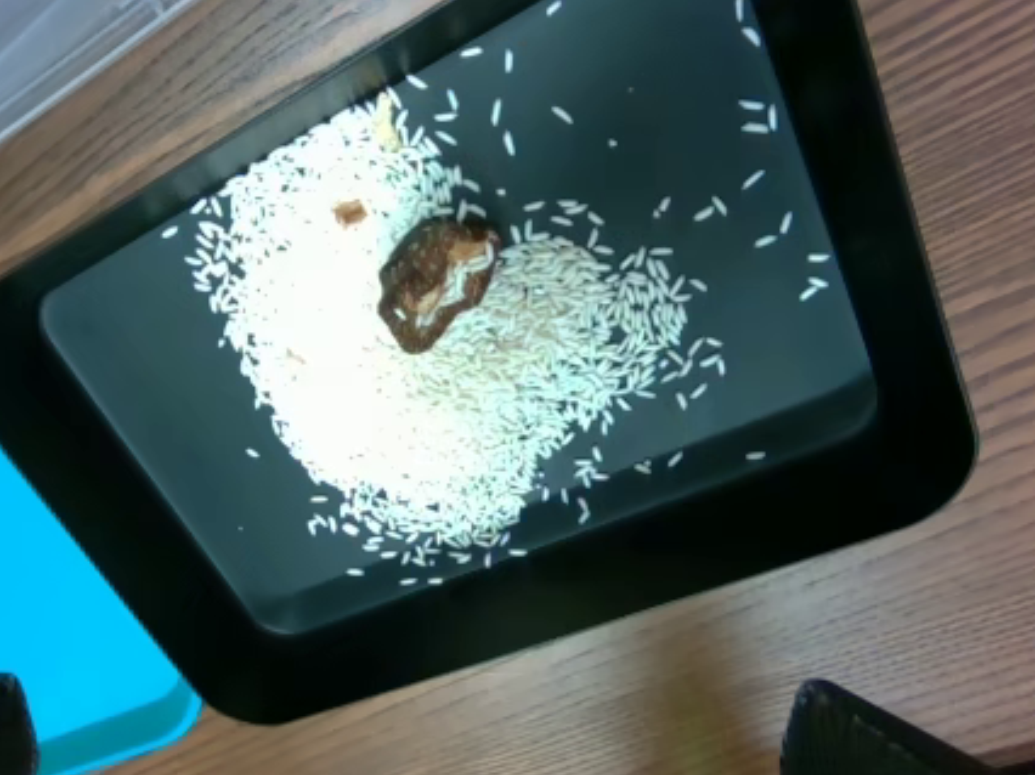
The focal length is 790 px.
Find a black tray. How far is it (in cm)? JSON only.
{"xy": [83, 358], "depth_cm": 28.3}
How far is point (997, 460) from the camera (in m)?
0.26
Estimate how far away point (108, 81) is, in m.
0.24
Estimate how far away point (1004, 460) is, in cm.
25.8
